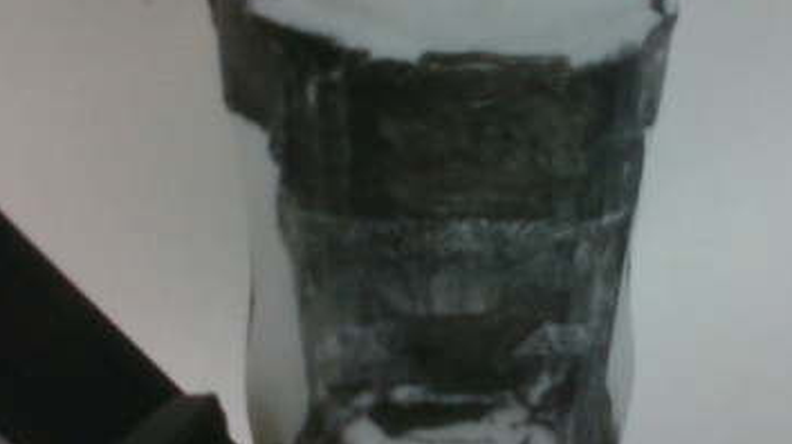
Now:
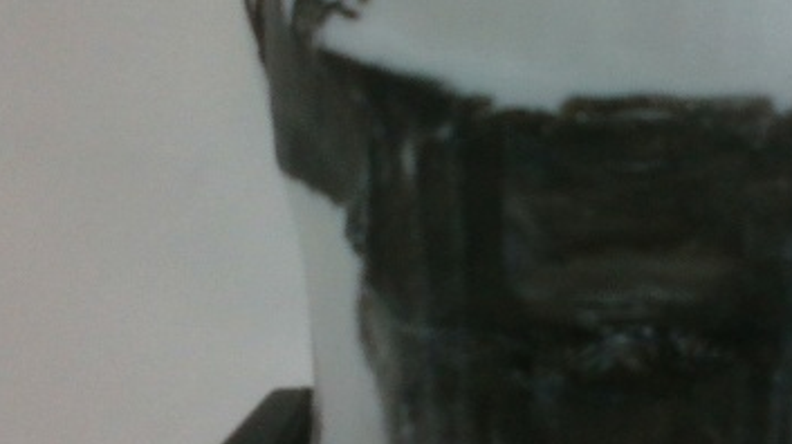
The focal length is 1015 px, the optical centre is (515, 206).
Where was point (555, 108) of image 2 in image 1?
moved
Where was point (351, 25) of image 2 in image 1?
moved
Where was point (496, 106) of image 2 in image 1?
moved
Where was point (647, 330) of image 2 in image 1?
moved
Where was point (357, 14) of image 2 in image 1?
moved
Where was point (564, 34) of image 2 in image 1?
moved
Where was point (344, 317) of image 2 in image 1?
moved
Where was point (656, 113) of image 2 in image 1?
moved
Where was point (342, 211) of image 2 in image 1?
moved
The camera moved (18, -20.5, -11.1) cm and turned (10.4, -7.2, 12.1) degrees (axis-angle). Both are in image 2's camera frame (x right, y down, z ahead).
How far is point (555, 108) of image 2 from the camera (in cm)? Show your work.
Match in image 1: it moved, so can't triangulate
Estimated depth ≈ 6.8 cm
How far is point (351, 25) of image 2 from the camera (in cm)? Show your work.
Match in image 1: it moved, so can't triangulate
Estimated depth ≈ 6.9 cm
